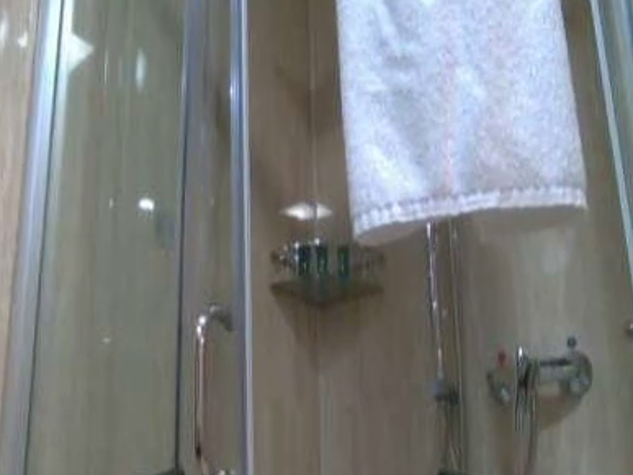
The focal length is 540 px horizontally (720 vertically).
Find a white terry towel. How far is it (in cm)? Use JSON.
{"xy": [460, 115], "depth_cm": 48.1}
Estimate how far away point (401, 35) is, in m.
0.511
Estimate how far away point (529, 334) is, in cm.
114.2
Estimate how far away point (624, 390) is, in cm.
100.7
